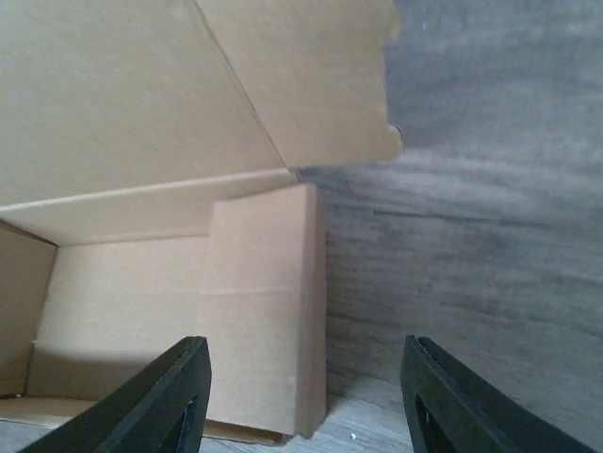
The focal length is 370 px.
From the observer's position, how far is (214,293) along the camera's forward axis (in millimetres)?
147

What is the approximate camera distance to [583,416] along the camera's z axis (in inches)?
5.16

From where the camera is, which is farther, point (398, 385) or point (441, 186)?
point (441, 186)

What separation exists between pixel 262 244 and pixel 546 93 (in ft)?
0.502

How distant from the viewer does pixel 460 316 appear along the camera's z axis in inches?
6.13

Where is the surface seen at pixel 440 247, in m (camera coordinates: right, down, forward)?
(0.064, 0.010, 0.168)

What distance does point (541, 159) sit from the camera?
165mm

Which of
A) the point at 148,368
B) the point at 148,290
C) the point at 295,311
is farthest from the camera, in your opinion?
the point at 148,290

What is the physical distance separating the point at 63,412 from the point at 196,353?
0.455 ft

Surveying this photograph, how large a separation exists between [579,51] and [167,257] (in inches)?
9.50

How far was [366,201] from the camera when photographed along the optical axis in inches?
7.42

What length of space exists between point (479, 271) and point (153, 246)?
182 mm

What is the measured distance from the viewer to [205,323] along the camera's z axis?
0.471ft

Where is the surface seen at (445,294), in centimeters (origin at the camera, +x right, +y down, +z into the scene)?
(6.4, 3.0, 16.1)

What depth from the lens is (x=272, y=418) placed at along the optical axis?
120 millimetres

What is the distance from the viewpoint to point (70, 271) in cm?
24.5

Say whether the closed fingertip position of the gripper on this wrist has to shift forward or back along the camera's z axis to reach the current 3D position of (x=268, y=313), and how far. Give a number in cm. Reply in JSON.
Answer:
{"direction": "forward", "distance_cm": 3.9}

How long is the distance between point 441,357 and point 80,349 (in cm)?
22.1

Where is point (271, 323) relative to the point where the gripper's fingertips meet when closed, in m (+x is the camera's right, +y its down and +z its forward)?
(-0.012, 0.000, 0.037)

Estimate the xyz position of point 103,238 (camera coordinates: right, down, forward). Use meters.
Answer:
(-0.125, 0.008, 0.232)

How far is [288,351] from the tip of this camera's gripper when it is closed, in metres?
0.033

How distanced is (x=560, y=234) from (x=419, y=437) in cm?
11.5

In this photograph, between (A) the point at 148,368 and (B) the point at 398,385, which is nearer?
(A) the point at 148,368

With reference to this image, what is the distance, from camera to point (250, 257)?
145mm

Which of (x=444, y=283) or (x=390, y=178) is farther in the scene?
(x=390, y=178)

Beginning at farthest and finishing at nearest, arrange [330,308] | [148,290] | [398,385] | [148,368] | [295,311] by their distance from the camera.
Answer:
[148,290]
[330,308]
[398,385]
[295,311]
[148,368]

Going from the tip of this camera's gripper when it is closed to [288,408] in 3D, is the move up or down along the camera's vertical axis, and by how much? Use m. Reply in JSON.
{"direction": "down", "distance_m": 0.025}
